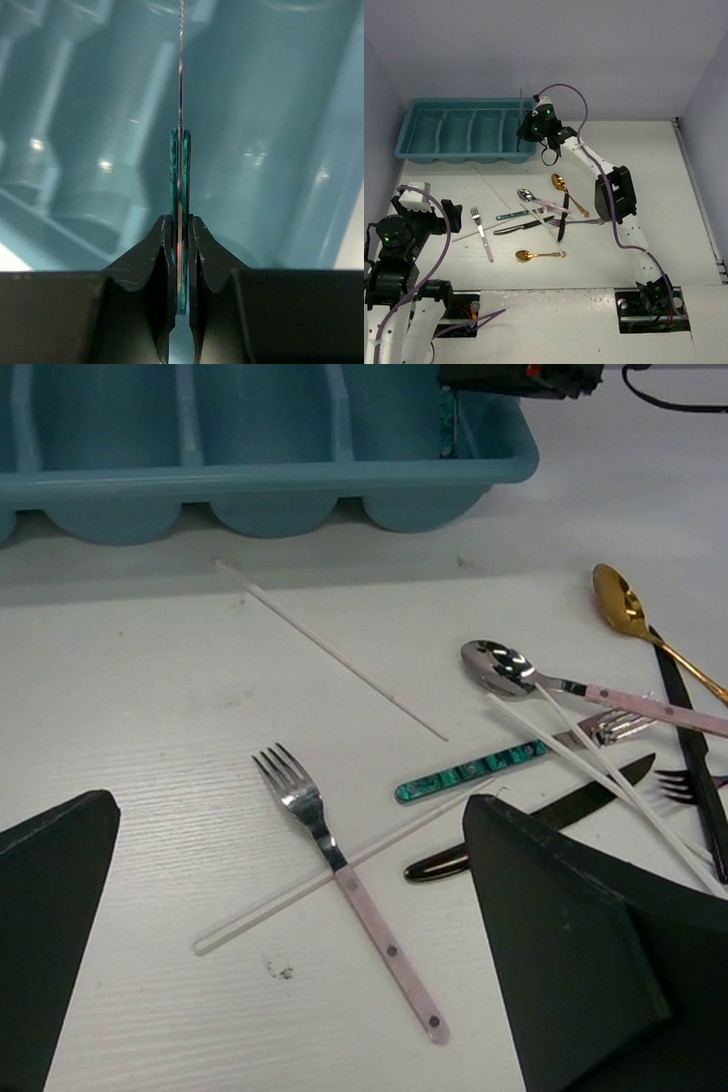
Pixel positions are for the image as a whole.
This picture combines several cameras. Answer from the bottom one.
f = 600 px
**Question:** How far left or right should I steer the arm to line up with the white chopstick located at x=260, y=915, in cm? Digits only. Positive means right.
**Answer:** -2.7

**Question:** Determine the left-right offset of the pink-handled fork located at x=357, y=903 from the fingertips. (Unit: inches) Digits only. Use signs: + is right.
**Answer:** +1.3

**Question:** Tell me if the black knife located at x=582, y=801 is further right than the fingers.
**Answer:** Yes.

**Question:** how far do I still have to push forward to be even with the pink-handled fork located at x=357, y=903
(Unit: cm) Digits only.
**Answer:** 7.4

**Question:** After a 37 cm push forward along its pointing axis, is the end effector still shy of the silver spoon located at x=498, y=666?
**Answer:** No.

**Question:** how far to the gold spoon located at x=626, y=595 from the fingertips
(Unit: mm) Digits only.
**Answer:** 434

